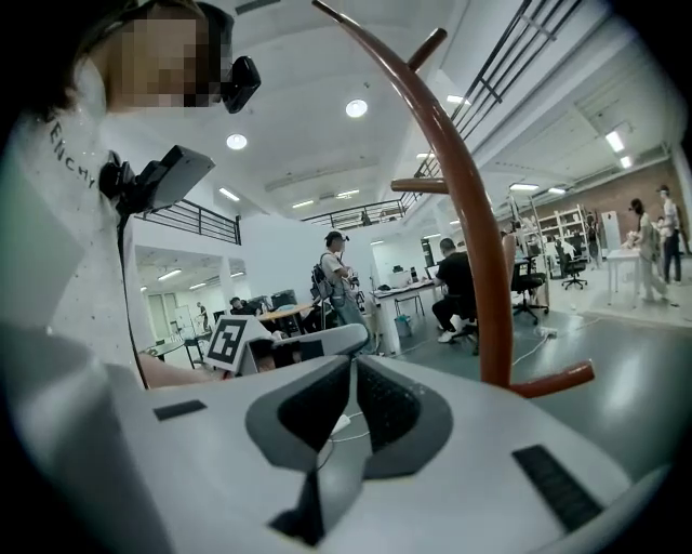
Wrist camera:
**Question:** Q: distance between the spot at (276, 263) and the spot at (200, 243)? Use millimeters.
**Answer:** 2192

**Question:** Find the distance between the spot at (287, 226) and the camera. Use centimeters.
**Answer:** 483.5

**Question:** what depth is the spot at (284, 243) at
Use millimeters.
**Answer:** 4764

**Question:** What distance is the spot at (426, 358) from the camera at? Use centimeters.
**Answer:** 169.7

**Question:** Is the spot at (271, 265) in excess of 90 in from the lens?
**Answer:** yes

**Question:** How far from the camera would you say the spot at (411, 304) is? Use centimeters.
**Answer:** 356.5

